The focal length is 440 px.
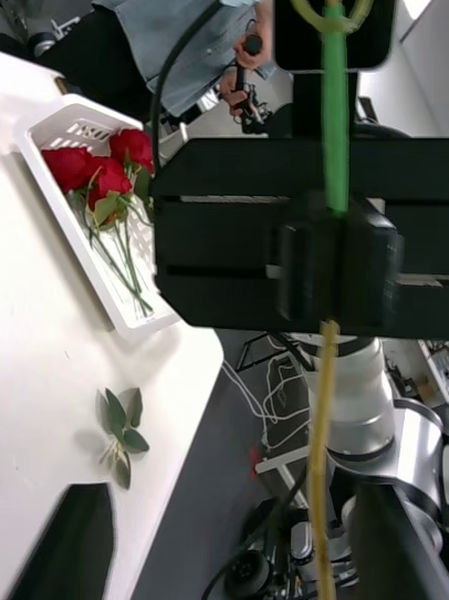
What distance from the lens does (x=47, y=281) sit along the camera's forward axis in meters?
0.585

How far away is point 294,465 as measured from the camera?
109.46 inches

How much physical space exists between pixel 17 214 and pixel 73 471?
1.118 ft

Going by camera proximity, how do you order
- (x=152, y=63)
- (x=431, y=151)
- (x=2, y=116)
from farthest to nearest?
(x=152, y=63) > (x=2, y=116) > (x=431, y=151)

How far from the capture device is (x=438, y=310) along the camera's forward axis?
0.452 ft

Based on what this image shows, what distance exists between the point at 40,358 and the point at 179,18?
108.9 centimetres

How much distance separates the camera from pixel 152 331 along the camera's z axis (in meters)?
0.658

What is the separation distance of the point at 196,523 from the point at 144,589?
1.475 feet

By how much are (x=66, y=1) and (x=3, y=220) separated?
5.721 ft

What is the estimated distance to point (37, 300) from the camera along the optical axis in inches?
21.76

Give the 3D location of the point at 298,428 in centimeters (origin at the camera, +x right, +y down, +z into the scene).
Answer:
(54.1, 94.7, 322.0)

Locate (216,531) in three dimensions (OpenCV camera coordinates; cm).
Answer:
(-3.8, 109.6, 209.2)

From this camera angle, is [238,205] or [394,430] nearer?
[238,205]

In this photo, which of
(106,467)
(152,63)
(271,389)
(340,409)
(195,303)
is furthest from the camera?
(271,389)

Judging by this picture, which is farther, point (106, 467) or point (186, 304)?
point (106, 467)

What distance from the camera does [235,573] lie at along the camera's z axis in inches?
79.65

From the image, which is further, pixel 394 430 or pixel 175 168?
pixel 394 430

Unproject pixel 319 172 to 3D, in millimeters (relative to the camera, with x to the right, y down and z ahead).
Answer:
(30, -40, 135)

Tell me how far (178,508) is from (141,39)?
180.5 centimetres

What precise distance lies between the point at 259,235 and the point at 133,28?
126.0 centimetres

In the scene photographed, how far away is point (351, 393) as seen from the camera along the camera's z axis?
0.350m

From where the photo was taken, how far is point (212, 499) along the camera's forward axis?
86.41 inches

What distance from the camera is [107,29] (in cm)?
114.3
